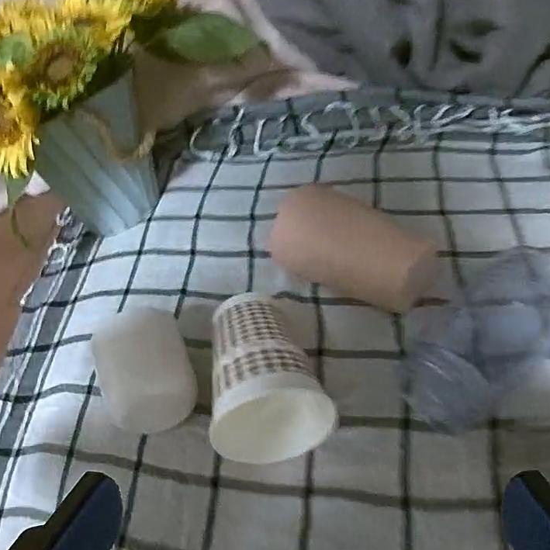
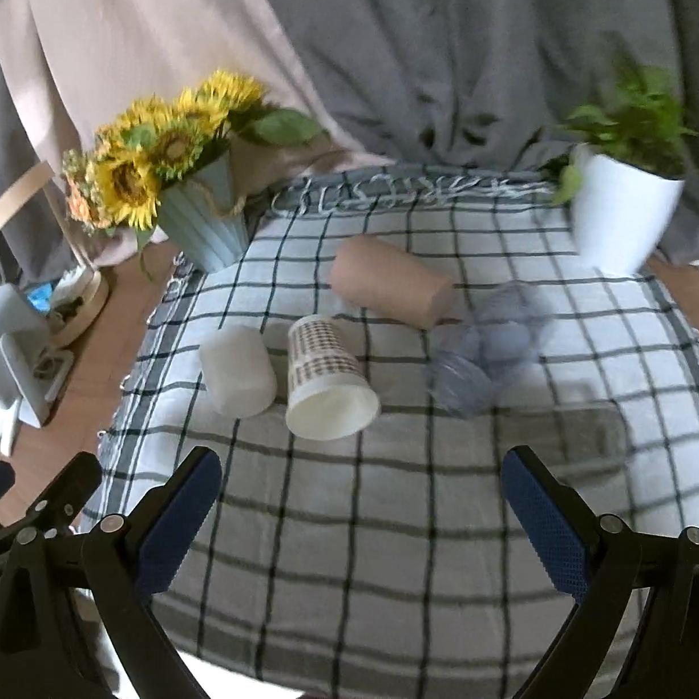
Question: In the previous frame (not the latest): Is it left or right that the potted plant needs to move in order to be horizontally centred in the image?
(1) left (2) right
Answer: (2)

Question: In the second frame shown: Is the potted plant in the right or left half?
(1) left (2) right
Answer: (1)

